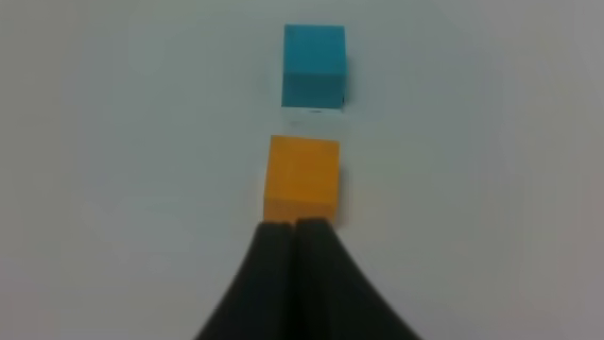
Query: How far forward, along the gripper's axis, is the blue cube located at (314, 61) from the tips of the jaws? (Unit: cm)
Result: 28.5
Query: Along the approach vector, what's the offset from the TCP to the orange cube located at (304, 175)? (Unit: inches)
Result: 8.5
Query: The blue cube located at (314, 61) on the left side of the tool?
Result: No.
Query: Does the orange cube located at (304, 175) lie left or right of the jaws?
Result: right
